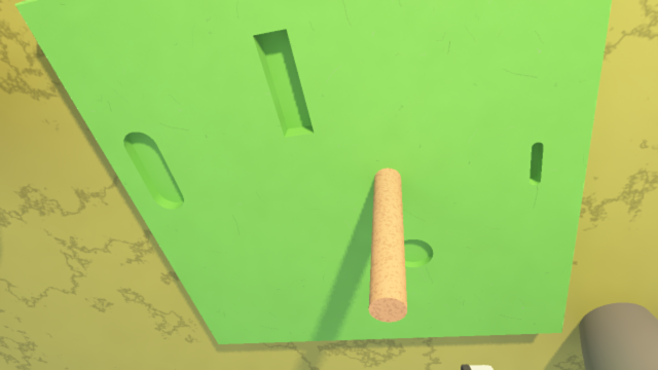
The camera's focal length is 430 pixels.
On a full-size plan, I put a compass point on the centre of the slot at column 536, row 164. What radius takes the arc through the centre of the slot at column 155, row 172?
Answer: 6.3 inches
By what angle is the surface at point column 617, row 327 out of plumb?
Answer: 10 degrees
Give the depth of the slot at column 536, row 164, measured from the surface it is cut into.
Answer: 0.2 inches
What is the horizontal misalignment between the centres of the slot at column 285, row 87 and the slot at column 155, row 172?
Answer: 2.9 inches
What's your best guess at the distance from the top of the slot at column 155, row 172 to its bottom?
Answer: 0.2 inches
